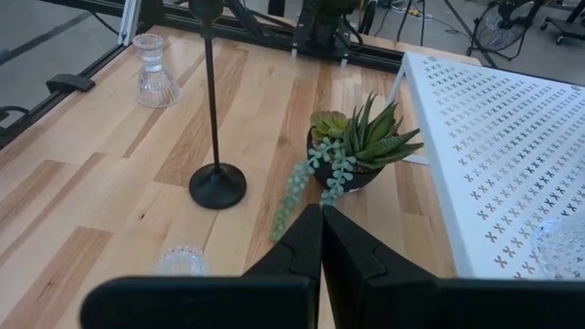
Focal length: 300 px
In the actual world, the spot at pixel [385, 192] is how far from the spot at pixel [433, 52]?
Around 50.2 cm.

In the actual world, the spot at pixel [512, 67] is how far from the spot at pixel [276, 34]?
Around 299.2 cm.

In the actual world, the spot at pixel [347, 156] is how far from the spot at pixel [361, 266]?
Around 27.3 cm.

